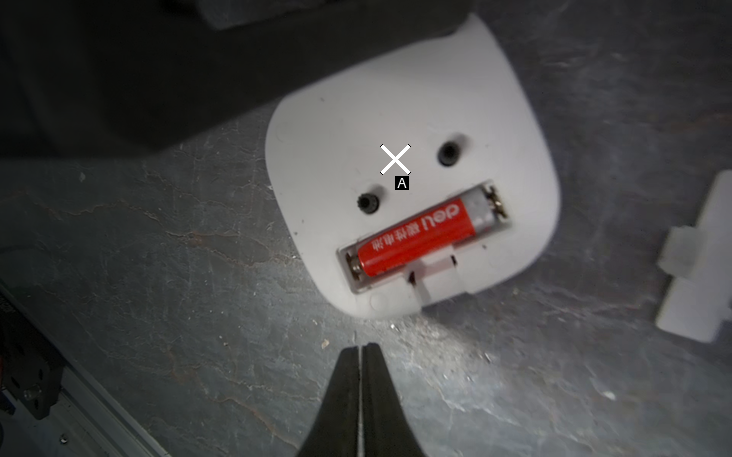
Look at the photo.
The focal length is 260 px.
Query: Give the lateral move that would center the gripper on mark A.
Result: right by 11 mm
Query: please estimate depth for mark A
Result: 90 mm
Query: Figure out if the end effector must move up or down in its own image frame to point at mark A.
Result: up
